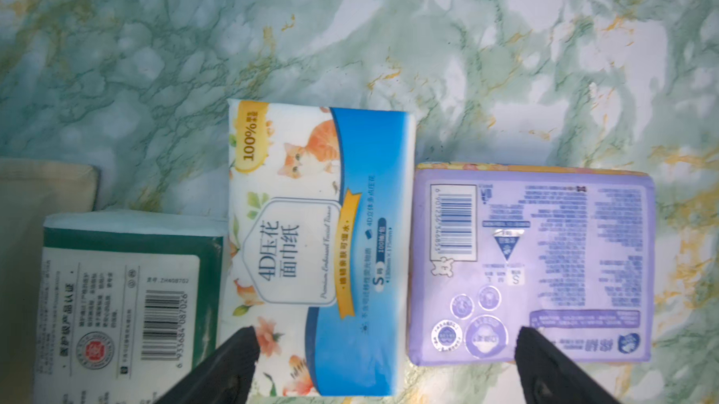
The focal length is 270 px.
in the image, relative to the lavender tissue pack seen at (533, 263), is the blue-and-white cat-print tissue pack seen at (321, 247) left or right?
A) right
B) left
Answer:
B
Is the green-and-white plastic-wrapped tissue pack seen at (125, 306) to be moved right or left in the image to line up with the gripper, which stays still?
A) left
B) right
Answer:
B
